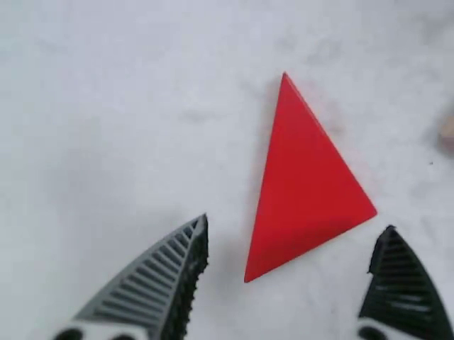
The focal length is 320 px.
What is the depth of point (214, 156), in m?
0.15
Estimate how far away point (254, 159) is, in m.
0.14
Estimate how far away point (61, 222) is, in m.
0.18
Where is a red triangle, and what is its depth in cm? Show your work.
Location: (313, 200)
Opposite edges: (264, 177), (367, 196)
Apparent size = √((367 − 264)² + (196 − 177)²) = 105 px
Real size ≈ 4.4 cm
Distance from the camera = focal length × real size ÷ apparent size = 320 × 4.4 ÷ 105 = 13.4 cm
